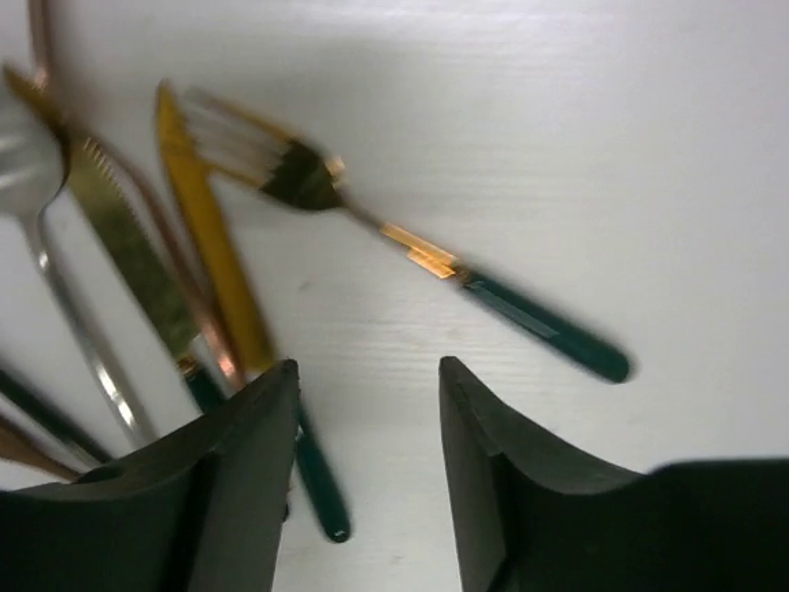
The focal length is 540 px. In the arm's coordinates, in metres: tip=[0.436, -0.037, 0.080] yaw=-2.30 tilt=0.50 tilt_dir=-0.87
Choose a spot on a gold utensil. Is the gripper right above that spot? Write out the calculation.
Gold utensil: at (240, 144)
Going straight down, the gripper lands at: (363, 296)
Error right in the picture ≈ -0.037 m
Error up in the picture ≈ 0.055 m
Picture right, in the arm's axes = (cos(yaw), sin(yaw)) = (cos(-2.30), sin(-2.30)) = (-0.666, -0.746)
Picture up, in the arm's axes = (-sin(yaw), cos(yaw)) = (0.746, -0.666)
Move = error right × picture right + error up × picture up = -0.037 × (-0.666, -0.746) + 0.055 × (0.746, -0.666) = (0.066, -0.009) m
Goal = tip + move = (0.436, -0.037) + (0.066, -0.009) = (0.502, -0.046) m
Length of the move = √(0.066² + (-0.009)²) = 0.067 m
Lined up (within 0.02 m)? 0.067 ≥ 0.02, so no
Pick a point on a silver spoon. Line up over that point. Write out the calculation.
Silver spoon: at (6, 166)
Going straight down, the gripper lands at: (363, 296)
Error right in the picture ≈ -0.103 m
Error up in the picture ≈ 0.053 m
Picture right, in the arm's axes = (cos(yaw), sin(yaw)) = (cos(-2.30), sin(-2.30)) = (-0.666, -0.746)
Picture up, in the arm's axes = (-sin(yaw), cos(yaw)) = (0.746, -0.666)
Move = error right × picture right + error up × picture up = -0.103 × (-0.666, -0.746) + 0.053 × (0.746, -0.666) = (0.108, 0.042) m
Goal = tip + move = (0.436, -0.037) + (0.108, 0.042) = (0.544, 0.005) m
Length of the move = √(0.108² + 0.042²) = 0.116 m
Already lined up (within 0.02 m)? 0.116 ≥ 0.02, so no
